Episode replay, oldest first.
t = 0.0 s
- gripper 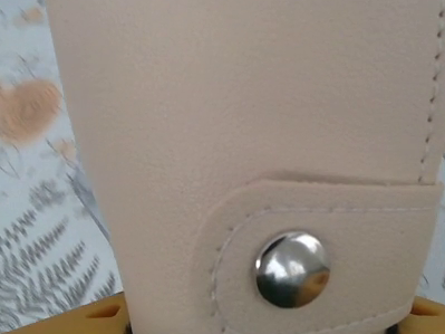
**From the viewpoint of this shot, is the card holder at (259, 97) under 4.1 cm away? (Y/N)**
N.

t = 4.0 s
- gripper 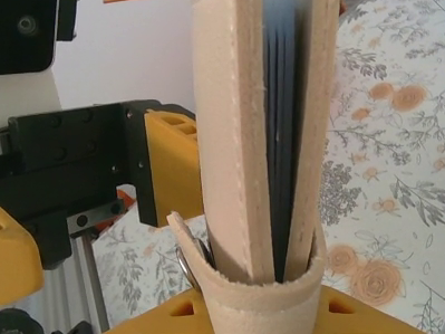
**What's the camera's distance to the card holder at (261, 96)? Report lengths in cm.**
5.7 cm.

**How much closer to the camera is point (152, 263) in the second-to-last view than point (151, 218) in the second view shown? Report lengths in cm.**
16.8 cm.

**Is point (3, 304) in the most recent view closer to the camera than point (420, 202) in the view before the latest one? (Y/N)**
N.

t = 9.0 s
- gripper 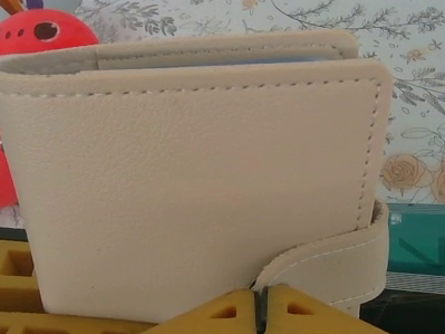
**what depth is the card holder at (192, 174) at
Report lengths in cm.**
8.6 cm.

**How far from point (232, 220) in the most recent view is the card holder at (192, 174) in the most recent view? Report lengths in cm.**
1.3 cm.

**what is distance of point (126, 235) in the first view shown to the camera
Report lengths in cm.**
6.6 cm.

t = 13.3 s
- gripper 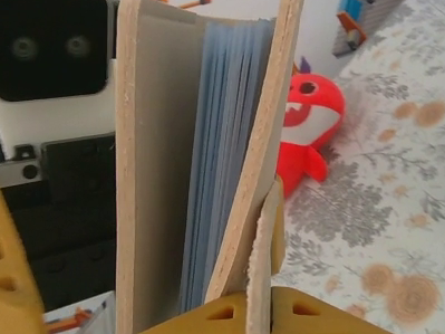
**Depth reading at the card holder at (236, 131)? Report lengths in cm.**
9.2 cm.

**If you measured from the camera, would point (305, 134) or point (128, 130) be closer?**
Point (128, 130).

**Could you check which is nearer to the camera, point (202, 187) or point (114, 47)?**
Point (202, 187).

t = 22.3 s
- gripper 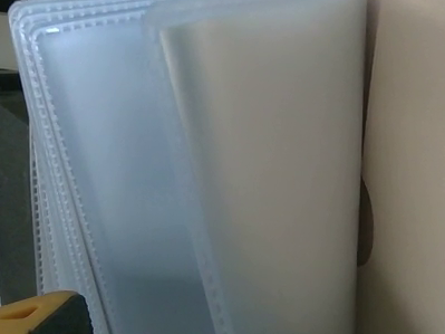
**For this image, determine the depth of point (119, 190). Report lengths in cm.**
9.2 cm.

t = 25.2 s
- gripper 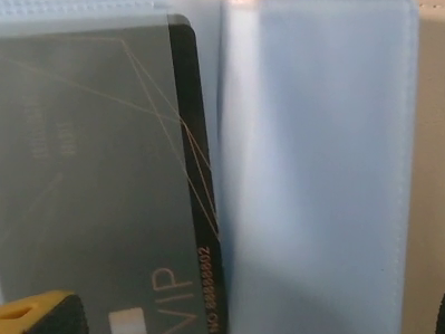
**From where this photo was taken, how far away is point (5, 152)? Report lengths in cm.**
10.5 cm.

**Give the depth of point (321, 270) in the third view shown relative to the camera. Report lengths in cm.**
9.5 cm.

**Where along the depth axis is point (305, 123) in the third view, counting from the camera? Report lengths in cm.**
8.1 cm.

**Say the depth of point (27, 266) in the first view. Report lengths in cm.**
24.5 cm.

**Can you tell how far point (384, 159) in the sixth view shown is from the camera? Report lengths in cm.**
8.1 cm.

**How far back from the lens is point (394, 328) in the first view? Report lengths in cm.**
7.3 cm.

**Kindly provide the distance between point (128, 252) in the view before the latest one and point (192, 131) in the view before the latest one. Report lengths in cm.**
3.1 cm.

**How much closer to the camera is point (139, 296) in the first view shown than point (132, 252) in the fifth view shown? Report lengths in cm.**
2.8 cm.

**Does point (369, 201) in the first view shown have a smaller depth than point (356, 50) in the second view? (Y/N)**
Y.

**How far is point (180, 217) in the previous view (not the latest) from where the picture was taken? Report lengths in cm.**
9.3 cm.

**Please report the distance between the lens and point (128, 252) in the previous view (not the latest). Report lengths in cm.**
9.6 cm.

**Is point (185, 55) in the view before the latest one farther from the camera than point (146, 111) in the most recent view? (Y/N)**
N.

